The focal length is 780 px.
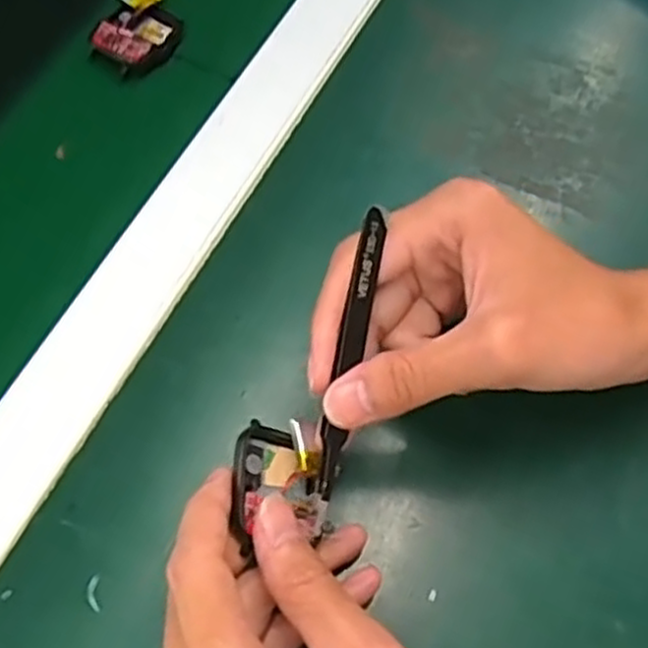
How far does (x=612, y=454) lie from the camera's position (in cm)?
33.4

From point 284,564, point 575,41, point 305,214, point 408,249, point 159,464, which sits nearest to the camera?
point 284,564

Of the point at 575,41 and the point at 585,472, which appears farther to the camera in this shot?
the point at 575,41

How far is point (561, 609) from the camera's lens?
0.994ft

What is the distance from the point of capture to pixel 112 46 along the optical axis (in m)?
0.418

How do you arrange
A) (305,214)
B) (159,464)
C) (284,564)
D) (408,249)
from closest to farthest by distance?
(284,564), (408,249), (159,464), (305,214)

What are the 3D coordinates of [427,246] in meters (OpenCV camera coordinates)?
(0.037, -0.028, 0.278)

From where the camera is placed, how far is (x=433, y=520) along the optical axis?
0.317 metres

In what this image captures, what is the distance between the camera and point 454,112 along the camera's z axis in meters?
0.412

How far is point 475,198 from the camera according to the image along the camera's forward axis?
27.6 cm

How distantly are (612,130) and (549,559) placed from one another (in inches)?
9.12

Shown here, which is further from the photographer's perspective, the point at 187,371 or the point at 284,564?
the point at 187,371

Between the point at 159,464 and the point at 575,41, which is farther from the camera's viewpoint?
the point at 575,41

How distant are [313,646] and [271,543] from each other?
35 mm

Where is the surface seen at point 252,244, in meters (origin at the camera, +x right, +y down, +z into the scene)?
(-0.034, -0.038, 0.374)

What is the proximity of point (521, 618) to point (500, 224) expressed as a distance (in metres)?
0.155

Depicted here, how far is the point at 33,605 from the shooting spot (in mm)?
297

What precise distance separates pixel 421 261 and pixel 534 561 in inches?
5.26

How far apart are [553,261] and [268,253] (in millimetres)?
147

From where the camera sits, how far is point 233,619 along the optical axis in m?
0.221

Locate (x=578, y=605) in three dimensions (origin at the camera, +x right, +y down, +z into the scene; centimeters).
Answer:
(10.2, 11.2, 30.3)

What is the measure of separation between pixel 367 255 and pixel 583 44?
244 millimetres

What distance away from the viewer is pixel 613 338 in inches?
10.50
